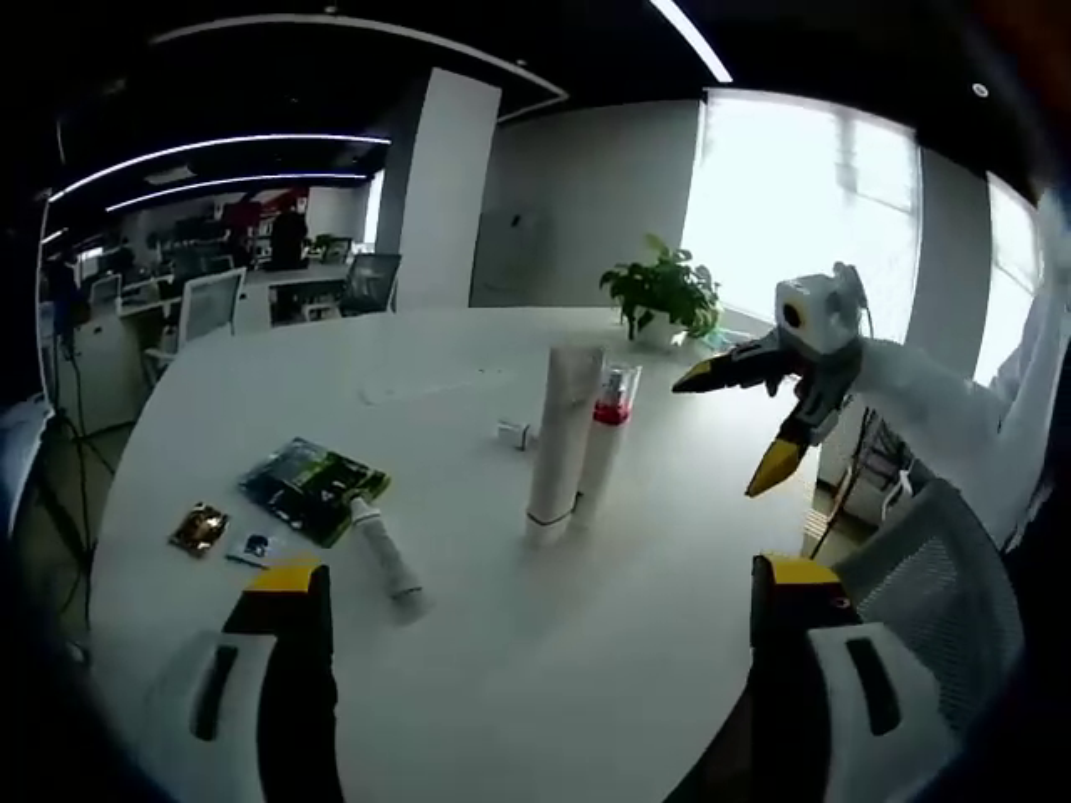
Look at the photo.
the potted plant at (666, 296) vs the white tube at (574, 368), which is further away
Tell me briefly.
It would be the potted plant.
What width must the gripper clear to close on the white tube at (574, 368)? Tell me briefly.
35 mm or so.
